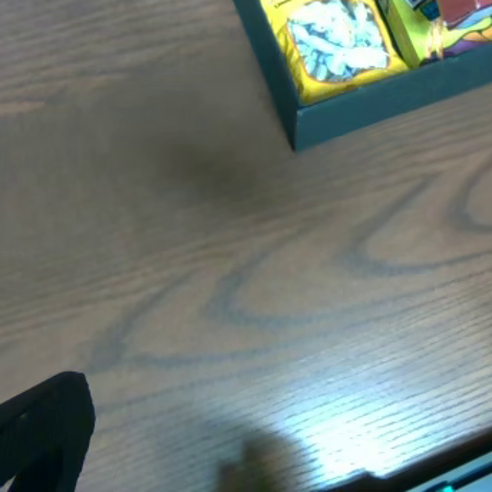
Q: How much distance separates the camera from the yellow packet at (327, 23)?
A. 37 cm B. 25 cm
A: A
Q: My fingers vs the yellow packet at (327, 23): how far apart, left to right?
A. 2 cm left B. 2 cm right
A: B
